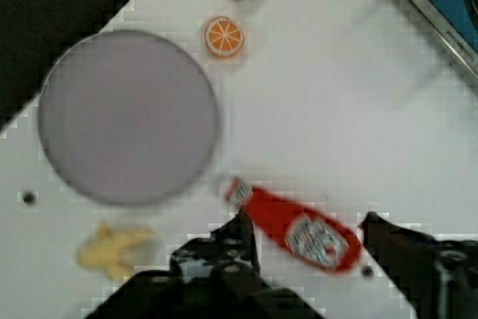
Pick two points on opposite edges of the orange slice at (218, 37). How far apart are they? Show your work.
Real span ~ 5.5 cm
Edge pixels: (203, 37), (243, 37)
Apparent span = 243 - 203 = 40 px
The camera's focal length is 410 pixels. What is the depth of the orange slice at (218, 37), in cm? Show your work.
Distance = focal length * real span / apparent span = 410 * 5.5 / 40 = 56.4 cm
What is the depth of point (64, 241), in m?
0.566
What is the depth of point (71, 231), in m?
0.566
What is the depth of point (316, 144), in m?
0.576
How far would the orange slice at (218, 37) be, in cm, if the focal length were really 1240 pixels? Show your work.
Distance = focal length * real span / apparent span = 1240 * 5.5 / 40 = 170.5 cm
